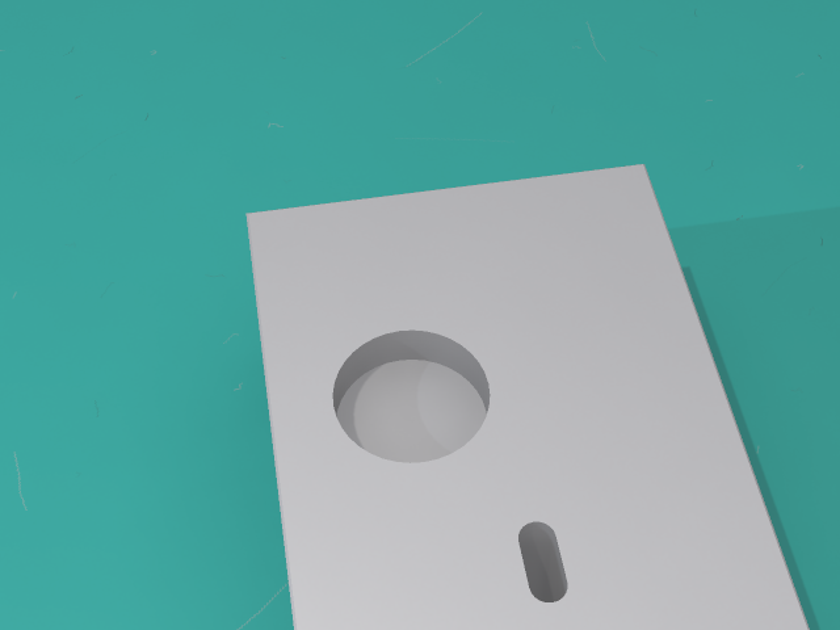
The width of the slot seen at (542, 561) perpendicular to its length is 0.7 cm.
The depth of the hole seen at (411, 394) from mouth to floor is 1.0 cm.
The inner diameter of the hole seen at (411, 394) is 3.0 cm.
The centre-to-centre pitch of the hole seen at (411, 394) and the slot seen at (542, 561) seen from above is 4.2 cm.
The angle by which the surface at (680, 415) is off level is 0°.
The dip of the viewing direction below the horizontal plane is 54°.
